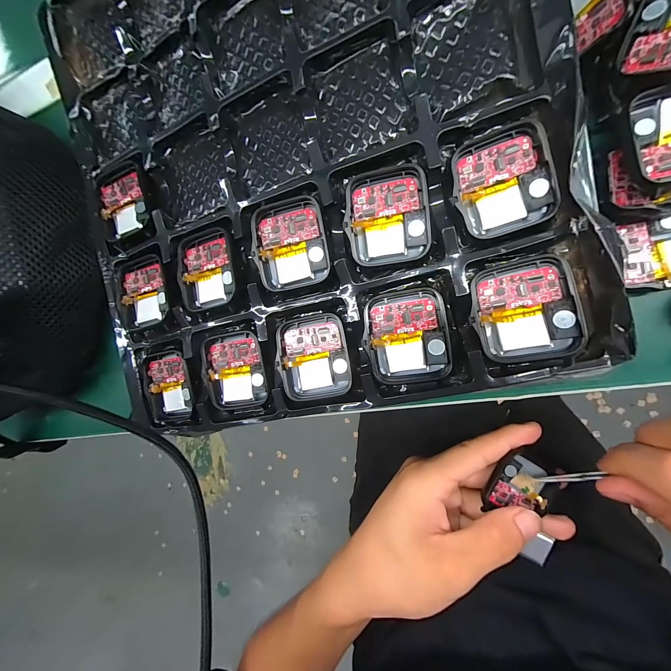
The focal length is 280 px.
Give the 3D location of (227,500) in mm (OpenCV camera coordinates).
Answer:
(-377, 577, 990)

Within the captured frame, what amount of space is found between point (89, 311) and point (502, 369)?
0.294 m

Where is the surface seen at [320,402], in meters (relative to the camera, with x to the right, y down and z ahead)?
(-0.008, 0.034, 0.145)

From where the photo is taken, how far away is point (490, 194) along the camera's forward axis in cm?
12.5

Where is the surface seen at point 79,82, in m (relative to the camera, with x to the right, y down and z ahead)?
(-0.166, -0.164, 0.184)

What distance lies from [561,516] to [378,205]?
0.220m

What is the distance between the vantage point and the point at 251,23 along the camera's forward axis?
14.9cm

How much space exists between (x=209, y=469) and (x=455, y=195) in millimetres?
1123

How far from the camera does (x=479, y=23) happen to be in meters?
0.119

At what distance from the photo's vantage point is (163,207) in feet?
0.548

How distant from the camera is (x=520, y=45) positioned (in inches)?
4.62

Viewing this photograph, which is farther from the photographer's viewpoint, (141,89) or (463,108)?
(141,89)

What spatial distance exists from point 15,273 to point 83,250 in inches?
1.71

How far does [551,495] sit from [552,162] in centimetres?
27.6

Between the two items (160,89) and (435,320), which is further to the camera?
(160,89)

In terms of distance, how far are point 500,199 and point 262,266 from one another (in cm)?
11.3

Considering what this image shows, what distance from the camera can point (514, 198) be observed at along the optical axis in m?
0.123

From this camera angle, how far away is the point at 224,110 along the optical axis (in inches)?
6.01

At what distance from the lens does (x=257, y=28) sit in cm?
14.7

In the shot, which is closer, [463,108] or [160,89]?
[463,108]

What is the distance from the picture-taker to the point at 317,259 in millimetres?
139
